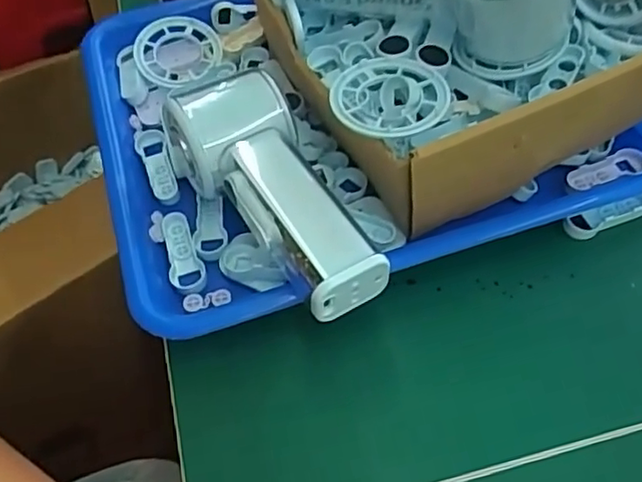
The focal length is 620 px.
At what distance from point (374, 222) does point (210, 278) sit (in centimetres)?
9.4

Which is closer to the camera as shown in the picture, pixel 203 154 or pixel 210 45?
pixel 203 154

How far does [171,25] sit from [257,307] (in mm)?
230

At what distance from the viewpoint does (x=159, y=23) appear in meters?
0.424

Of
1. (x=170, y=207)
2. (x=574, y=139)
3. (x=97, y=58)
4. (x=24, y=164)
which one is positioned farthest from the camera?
(x=24, y=164)

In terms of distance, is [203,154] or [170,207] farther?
[170,207]

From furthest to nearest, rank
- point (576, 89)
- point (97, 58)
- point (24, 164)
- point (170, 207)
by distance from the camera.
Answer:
point (24, 164), point (97, 58), point (170, 207), point (576, 89)

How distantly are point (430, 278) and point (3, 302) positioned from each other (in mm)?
382

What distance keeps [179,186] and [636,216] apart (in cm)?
26.1

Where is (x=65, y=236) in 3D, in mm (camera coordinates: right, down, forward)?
(-242, -5, 591)

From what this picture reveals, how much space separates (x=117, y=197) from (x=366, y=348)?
0.166m

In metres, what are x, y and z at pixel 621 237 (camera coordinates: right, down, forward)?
(0.166, -0.002, 0.343)

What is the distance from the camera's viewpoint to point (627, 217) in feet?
1.121

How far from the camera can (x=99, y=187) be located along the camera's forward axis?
671 millimetres

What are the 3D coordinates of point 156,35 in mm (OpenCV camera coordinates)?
(-113, -141, 425)

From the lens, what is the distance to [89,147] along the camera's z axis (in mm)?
870

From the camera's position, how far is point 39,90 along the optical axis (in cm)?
80.4

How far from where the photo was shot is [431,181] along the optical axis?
0.981 ft

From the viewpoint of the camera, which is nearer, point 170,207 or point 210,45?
point 170,207

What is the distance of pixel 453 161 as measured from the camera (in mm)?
291

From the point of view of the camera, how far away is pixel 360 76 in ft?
1.029

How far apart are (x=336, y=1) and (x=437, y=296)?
0.552 feet

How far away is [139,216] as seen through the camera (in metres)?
0.356
